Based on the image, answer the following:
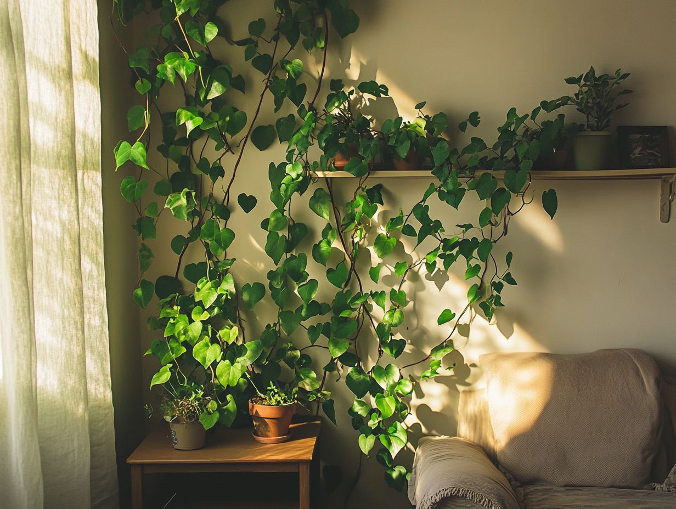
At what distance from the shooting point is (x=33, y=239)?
1.65 meters

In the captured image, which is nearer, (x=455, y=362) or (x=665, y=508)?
(x=665, y=508)

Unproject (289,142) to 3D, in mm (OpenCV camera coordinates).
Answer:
(-175, -406, 2145)

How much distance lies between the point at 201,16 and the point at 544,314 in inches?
70.3

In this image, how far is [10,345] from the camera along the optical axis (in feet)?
4.92

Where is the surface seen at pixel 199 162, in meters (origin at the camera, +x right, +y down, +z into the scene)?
(-0.55, -0.36, 2.32)

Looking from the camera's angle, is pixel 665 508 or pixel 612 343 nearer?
pixel 665 508

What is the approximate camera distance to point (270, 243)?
7.38 feet

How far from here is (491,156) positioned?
7.61ft

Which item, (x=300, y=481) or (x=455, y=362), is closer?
(x=300, y=481)

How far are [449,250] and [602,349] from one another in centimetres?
75

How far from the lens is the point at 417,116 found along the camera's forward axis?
233cm

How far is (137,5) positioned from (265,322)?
1.31m

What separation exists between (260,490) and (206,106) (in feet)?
5.04

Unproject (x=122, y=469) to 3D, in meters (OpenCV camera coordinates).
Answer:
(-0.82, 0.82, 2.24)

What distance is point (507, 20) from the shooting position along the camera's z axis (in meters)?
2.30

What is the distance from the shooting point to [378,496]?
244 centimetres

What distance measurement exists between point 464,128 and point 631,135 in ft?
2.06

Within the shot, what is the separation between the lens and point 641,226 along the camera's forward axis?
232cm

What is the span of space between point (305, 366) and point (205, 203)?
0.75 metres

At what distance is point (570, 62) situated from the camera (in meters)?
2.29
